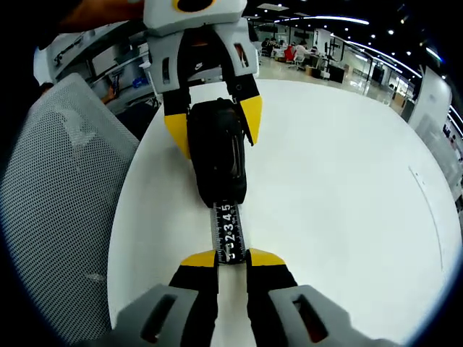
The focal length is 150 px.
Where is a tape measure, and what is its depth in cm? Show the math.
Pixel: (230, 247)
Edges: (214, 234), (242, 230)
Apparent size = sqrt((242 - 214)**2 + (234 - 230)**2) = 28 px
Actual size ~ 2.3 cm
Distance = focal length * actual size / apparent size = 150 * 2.3 / 28 = 12.3 cm
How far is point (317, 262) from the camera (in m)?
0.113
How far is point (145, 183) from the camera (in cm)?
17.7
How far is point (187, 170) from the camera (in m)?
0.188
